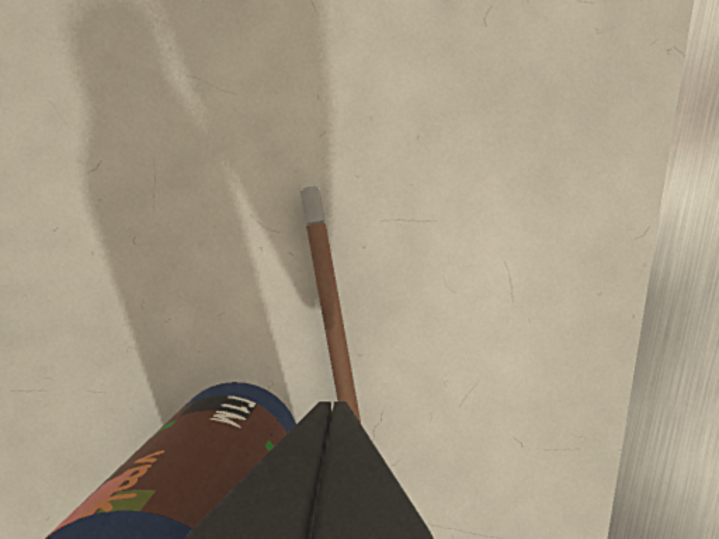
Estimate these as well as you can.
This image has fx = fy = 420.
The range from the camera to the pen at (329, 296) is 6.0 inches.
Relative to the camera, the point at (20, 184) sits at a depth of 6.2 inches.
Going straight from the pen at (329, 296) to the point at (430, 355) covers 1.8 inches.
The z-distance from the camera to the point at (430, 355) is 6.4 inches.
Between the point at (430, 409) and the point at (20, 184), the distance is 7.0 inches.
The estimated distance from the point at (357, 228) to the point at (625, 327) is 4.4 inches.
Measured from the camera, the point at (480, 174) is 6.2 inches away.
